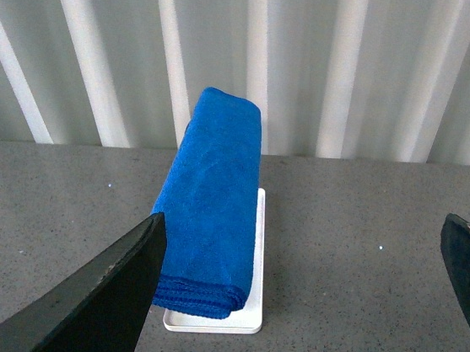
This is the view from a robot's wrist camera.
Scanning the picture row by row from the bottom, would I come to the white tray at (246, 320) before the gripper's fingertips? yes
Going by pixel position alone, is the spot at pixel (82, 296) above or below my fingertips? below
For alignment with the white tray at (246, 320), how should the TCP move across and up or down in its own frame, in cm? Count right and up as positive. [-3.4, -27.6]
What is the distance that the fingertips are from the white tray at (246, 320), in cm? 31.8
